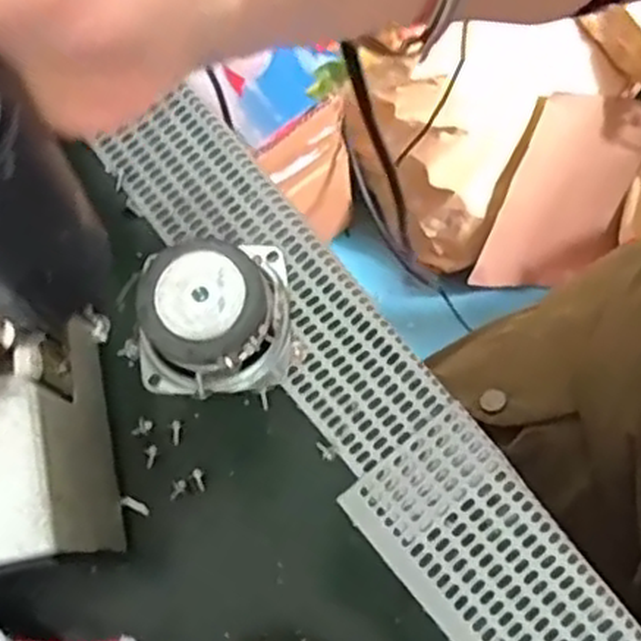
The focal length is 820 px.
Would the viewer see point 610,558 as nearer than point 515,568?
No

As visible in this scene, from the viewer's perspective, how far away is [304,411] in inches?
11.69

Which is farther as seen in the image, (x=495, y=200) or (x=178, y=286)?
(x=495, y=200)

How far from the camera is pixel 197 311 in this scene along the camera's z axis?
10.99 inches

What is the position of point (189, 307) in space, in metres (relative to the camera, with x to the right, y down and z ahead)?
(-0.045, -0.005, 0.281)

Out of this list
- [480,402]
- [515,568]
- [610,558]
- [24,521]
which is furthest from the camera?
[480,402]

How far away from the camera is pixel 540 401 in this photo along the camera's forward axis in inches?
17.39

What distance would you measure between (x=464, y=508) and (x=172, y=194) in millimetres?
164

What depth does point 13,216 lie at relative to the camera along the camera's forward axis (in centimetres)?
16.3

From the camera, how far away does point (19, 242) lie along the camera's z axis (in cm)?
16.8

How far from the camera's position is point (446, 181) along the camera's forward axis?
3.078 ft

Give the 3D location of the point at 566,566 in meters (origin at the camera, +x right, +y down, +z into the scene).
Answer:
(0.084, 0.084, 0.276)

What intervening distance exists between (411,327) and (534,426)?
61.8 cm

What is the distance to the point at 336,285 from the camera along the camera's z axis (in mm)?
310

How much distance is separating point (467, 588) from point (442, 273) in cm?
75.3

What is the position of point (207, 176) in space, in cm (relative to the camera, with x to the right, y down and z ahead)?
(-4.5, -5.7, 32.6)

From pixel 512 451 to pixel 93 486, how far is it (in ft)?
0.792

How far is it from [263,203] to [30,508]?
0.502 ft

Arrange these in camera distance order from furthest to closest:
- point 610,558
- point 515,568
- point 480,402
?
point 480,402 > point 610,558 > point 515,568

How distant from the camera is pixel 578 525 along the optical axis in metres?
0.401

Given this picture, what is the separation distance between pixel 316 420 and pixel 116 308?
3.42 inches

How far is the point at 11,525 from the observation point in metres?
0.211

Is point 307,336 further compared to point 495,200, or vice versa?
point 495,200
